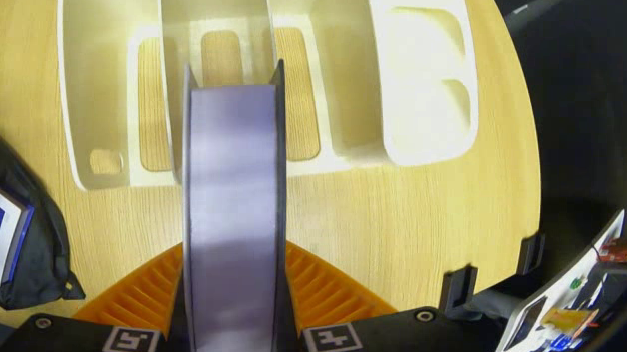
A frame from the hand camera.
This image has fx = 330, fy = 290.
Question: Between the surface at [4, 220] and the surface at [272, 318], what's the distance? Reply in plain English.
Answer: The distance of the surface at [4, 220] from the surface at [272, 318] is about 36.3 centimeters.

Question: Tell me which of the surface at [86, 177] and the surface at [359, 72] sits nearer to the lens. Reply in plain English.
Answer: Weighing the surface at [86, 177] against the surface at [359, 72] for camera distance, the nearer is the surface at [86, 177].

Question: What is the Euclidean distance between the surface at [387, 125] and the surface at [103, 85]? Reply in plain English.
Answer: The distance separating the surface at [387, 125] and the surface at [103, 85] is roughly 25.7 centimeters.

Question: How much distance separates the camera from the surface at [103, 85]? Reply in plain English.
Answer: The distance from the camera to the surface at [103, 85] comes out to 24.4 centimeters.

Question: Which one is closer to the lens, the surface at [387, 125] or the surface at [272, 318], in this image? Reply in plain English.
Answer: For the surface at [387, 125] versus the surface at [272, 318], closer to the camera is the surface at [272, 318].

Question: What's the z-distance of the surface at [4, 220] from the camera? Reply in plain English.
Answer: The estimated depth of the surface at [4, 220] from the camera is 25.0 centimeters.

